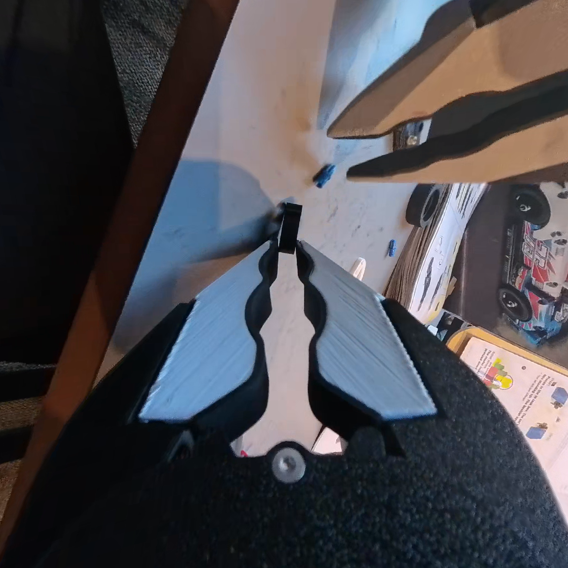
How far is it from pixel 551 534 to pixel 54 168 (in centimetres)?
21.7

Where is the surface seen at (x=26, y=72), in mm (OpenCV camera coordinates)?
(-114, -95, 132)

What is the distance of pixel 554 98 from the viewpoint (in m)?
0.108

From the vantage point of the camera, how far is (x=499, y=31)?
0.087 meters

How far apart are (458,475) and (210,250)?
108 millimetres

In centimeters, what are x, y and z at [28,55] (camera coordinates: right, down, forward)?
(-11.2, -10.1, 13.1)

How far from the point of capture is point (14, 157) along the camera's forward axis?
0.140 metres

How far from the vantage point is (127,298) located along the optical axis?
0.110 metres

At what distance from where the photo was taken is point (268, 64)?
0.109m

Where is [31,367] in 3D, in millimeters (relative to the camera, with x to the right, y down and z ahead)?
(-602, 196, 737)

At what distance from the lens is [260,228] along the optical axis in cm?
14.4

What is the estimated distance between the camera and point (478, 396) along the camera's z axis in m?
0.068

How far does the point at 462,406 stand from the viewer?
6.6cm

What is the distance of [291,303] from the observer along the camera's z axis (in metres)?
0.193

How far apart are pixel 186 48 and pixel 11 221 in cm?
12.2

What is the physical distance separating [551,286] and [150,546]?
0.543 metres

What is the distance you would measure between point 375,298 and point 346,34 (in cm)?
12.1
